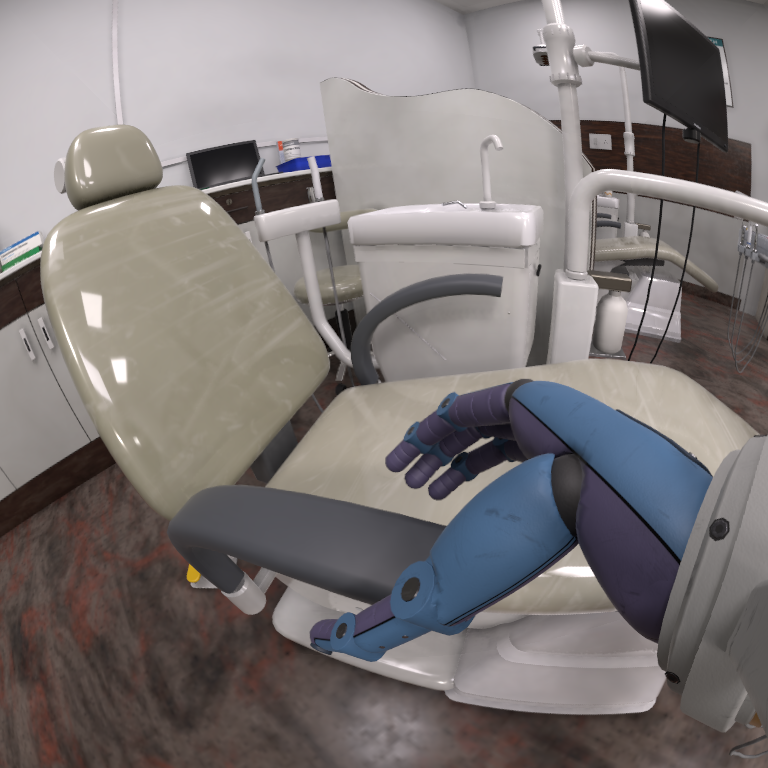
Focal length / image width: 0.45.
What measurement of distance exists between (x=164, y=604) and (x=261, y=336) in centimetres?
76.1

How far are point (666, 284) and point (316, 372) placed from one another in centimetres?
192.8

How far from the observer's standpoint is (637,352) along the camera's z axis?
142.6 centimetres

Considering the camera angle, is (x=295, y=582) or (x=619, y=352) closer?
(x=295, y=582)

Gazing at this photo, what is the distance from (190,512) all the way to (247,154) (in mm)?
1902

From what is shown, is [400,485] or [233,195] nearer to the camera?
[400,485]

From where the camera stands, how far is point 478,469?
0.20 meters

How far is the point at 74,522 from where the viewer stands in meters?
0.88

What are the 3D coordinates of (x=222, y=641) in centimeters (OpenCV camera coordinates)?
(-37.5, 59.8, 59.4)

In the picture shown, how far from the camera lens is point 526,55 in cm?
198.3

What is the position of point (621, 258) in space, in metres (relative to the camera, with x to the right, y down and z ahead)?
(1.275, -0.674, 1.486)

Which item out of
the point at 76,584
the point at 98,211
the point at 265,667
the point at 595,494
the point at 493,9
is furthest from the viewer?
the point at 493,9

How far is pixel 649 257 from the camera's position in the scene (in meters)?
1.40

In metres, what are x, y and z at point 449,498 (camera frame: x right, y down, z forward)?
(0.075, 0.132, 0.382)

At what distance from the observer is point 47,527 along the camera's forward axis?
2.775 ft

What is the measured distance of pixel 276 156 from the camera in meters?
1.68

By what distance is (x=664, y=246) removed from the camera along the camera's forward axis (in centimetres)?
135.5

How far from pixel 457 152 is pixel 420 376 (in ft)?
2.55

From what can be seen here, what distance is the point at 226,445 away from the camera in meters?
0.50

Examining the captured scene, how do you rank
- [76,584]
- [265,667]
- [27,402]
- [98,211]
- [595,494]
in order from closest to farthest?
[595,494], [98,211], [265,667], [76,584], [27,402]

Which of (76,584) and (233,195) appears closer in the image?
(76,584)

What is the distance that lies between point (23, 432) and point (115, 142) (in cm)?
121.0

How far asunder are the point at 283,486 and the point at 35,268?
1.24 m
